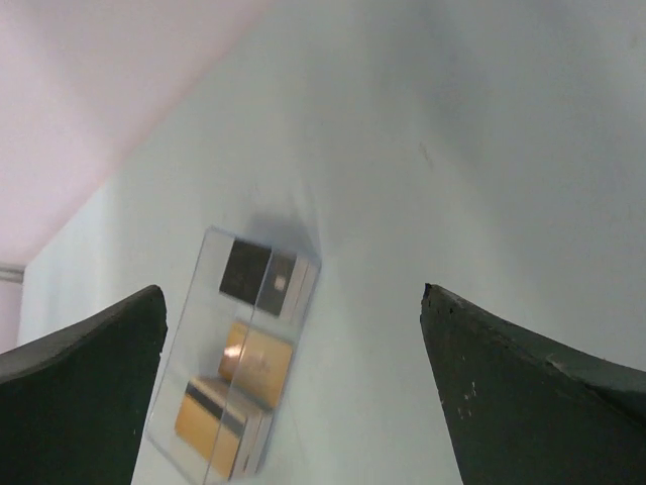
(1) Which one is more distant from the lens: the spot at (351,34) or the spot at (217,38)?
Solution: The spot at (217,38)
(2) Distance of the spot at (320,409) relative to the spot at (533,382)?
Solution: About 285 millimeters
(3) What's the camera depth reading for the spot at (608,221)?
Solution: About 255 millimeters
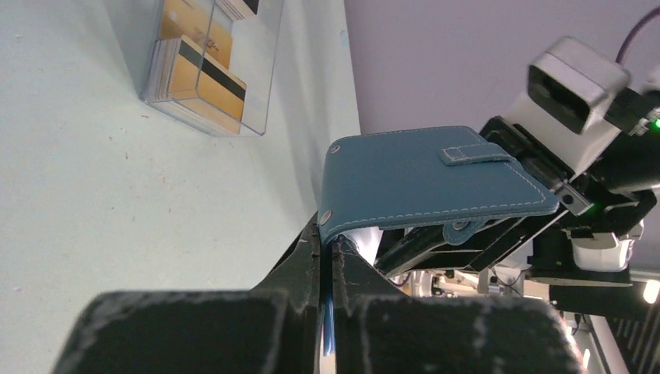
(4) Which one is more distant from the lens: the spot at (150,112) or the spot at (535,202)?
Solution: The spot at (150,112)
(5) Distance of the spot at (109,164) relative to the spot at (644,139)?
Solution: About 372 millimeters
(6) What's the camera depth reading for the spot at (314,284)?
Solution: About 83 millimeters
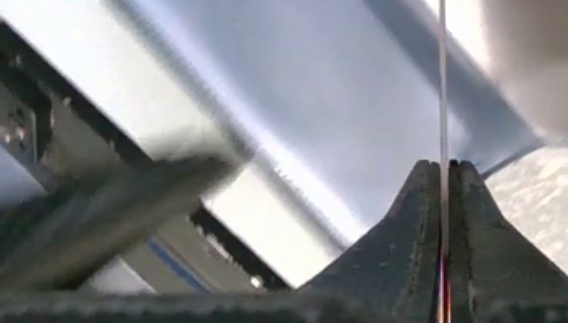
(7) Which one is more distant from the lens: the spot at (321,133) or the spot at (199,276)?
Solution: The spot at (199,276)
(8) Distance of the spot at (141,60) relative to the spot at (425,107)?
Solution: About 150 millimeters
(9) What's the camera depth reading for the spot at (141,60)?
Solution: About 284 millimeters
